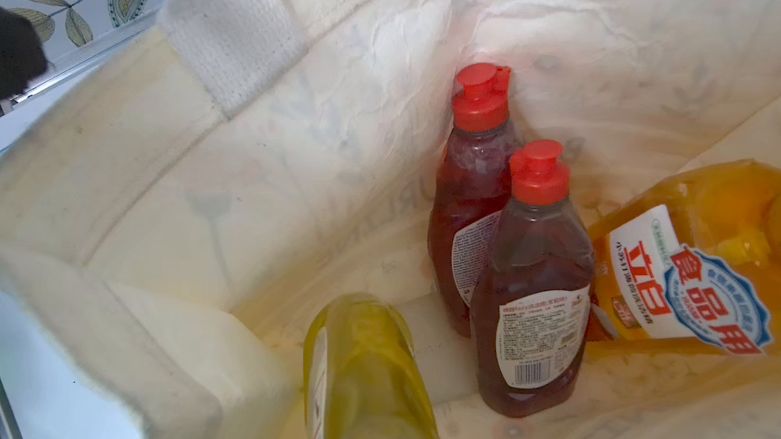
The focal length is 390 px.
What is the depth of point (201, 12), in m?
0.116
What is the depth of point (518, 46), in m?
0.184
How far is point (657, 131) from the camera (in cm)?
21.0
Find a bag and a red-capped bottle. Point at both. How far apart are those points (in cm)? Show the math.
Bag: at (216, 189), depth ≈ 14.9 cm
Red-capped bottle: at (531, 303), depth ≈ 22.6 cm
Offset in the image plane ≈ 15.5 cm
Depth offset = 22.6 - 14.9 = 7.7 cm
Total distance = sqrt(offset in the image plane^2 + depth offset^2) = sqrt(15.5^2 + 7.7^2) = 17.3 cm
